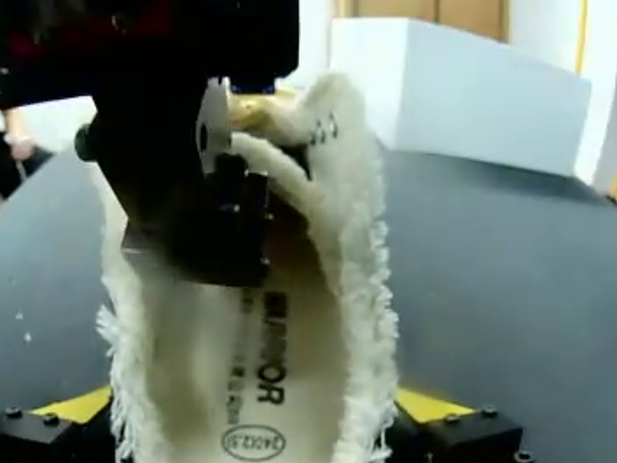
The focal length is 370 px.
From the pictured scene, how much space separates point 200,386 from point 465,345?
0.395 ft

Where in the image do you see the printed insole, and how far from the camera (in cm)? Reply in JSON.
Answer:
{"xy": [254, 399], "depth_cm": 10.2}

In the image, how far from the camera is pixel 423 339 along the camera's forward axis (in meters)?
0.158

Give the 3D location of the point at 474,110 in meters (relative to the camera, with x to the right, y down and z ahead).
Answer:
(0.187, -0.135, 0.369)

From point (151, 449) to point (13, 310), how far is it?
0.137m

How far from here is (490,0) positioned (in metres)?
1.251

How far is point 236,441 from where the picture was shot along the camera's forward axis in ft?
0.291

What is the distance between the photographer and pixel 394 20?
34.6 centimetres

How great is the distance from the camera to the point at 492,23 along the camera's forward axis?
1.299 metres

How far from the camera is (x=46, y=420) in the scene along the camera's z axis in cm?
6.3

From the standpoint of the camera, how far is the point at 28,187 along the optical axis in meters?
0.267

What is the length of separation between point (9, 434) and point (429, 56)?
407 mm

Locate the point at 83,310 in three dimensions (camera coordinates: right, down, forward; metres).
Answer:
(-0.106, 0.036, 0.150)

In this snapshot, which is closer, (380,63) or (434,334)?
(434,334)

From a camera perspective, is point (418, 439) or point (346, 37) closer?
point (418, 439)

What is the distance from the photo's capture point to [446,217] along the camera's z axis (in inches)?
10.41

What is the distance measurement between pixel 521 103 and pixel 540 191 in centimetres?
10.5

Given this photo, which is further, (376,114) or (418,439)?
(376,114)
